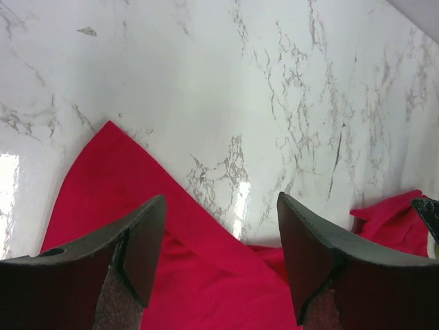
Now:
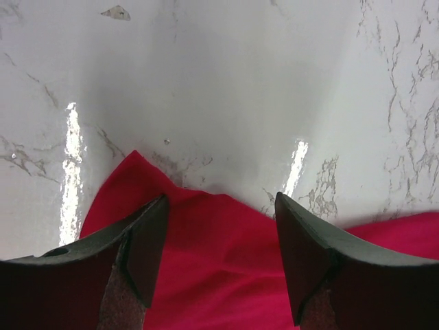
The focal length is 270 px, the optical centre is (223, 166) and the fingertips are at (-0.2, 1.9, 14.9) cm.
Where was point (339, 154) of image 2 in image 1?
[242, 132]
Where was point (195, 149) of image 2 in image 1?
[140, 122]
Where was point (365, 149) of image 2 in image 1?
[260, 130]
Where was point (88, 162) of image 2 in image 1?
[64, 126]
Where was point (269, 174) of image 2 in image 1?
[193, 144]
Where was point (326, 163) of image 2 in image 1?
[233, 138]
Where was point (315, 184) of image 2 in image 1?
[228, 154]
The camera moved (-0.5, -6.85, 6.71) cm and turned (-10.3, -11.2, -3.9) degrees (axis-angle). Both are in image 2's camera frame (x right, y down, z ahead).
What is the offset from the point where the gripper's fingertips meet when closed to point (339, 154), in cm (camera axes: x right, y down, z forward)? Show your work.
Match in image 1: (242, 132)
Lens distortion: small
Without the rotation = (242, 132) rotated by (10.3, 11.2, 3.9) degrees = (303, 82)
Parallax in y = 82 − 154 = -72 px
Pixels from centre = 82 − 166 = -84 px
Depth = (focal length × move down − pixels from centre × move ahead) / parallax = (270 × (-6.85) − (-84) × 6.71) / (-72) = (-1849.5 − (-563.64)) / (-72) = -1285.86 / (-72) = 17.9 cm
Right of the camera = (x − centre x) × depth / focal length = (339 − 223) × 17.9 / 270 = 7.7 cm
Down from the camera = (y − centre y) × depth / focal length = (154 − 166) × 17.9 / 270 = -0.8 cm
Offset = (right, down, depth) − fingertips = (7.7, -0.8, 17.9) − (-0.2, 1.9, 14.9) = (7.9, -2.7, 3.0) cm
Would the fingertips close on that exact spot? no
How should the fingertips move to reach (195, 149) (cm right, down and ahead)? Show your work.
Match in image 1: (140, 122)
Lens distortion: small
Without the rotation = (140, 122) rotated by (10.3, 11.2, 3.9) degrees = (198, 69)
Parallax in y = 69 − 149 = -80 px
Pixels from centre = 69 − 166 = -97 px
Depth = (focal length × move down − pixels from centre × move ahead) / parallax = (270 × (-6.85) − (-97) × 6.71) / (-80) = (-1849.5 − (-650.87)) / (-80) = -1198.63 / (-80) = 15.0 cm
Right of the camera = (x − centre x) × depth / focal length = (195 − 223) × 15.0 / 270 = -1.6 cm
Down from the camera = (y − centre y) × depth / focal length = (149 − 166) × 15.0 / 270 = -0.9 cm
Offset = (right, down, depth) − fingertips = (-1.6, -0.9, 15.0) − (-0.2, 1.9, 14.9) = (-1.4, -2.8, 0.1) cm
Would the fingertips close on that exact spot? no
